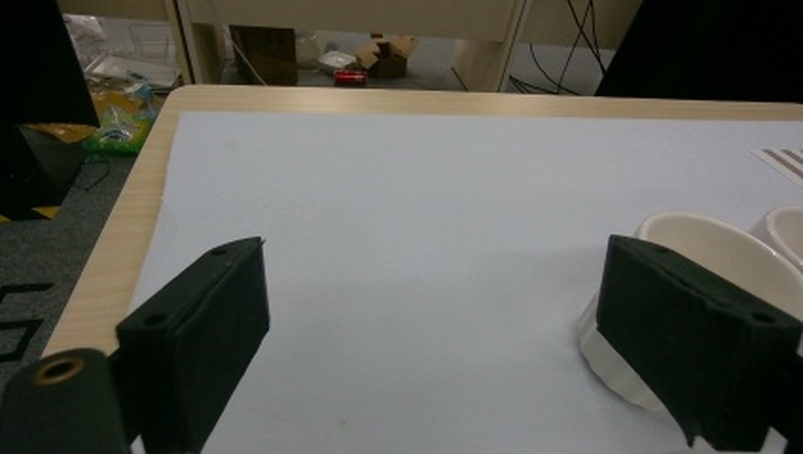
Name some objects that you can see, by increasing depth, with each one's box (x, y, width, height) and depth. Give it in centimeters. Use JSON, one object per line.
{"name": "white cup", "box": [578, 212, 225, 198], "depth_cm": 17.8}
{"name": "white cup", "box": [750, 206, 53, 66], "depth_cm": 19.2}
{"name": "white paper sheet", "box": [134, 112, 669, 342], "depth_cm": 22.8}
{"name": "red can", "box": [333, 70, 34, 15], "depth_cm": 190.9}
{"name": "cardboard box", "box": [354, 34, 65, 44], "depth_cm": 201.5}

